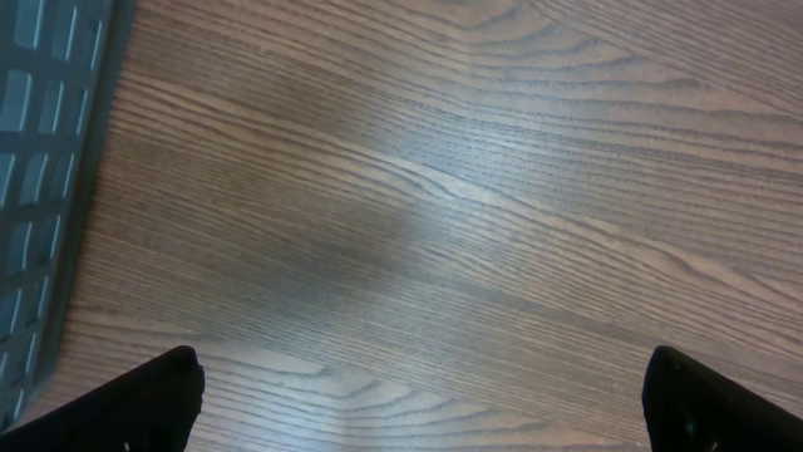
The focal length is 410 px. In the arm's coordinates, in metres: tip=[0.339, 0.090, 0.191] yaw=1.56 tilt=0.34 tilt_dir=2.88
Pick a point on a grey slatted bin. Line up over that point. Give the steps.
Grey slatted bin: pixel (63, 35)
Going straight down, the gripper lands at: (377, 240)
Gap right in the image ≈ -0.149 m
Gap up in the image ≈ 0.108 m
Image right, in the arm's axes = (cos(yaw), sin(yaw)) = (cos(1.56), sin(1.56)) = (0.011, 1.000)
Image up, in the arm's axes = (-sin(yaw), cos(yaw)) = (-1.000, 0.011)
Move = gap right × image right + gap up × image up = -0.149 × (0.011, 1.000) + 0.108 × (-1.000, 0.011) = (-0.110, -0.148) m
Goal = tip + move = (0.339, 0.090) + (-0.110, -0.148) = (0.229, -0.058) m
Length of the move = √((-0.110)² + (-0.148)²) = 0.184 m
Lined up before moving (within 0.02 m)? 0.184 ≥ 0.02, so no
